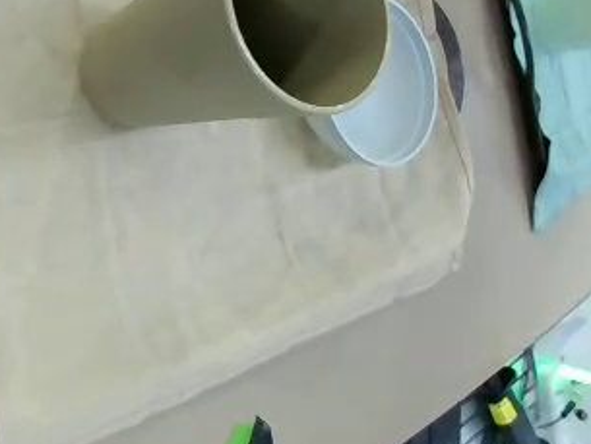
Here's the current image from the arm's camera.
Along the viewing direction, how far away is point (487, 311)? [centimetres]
67.6 cm.
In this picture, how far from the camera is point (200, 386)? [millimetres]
438 mm.
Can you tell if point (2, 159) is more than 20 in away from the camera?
No.
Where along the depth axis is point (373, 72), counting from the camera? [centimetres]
28.7 cm.
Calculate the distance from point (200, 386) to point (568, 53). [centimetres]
55.0 cm.
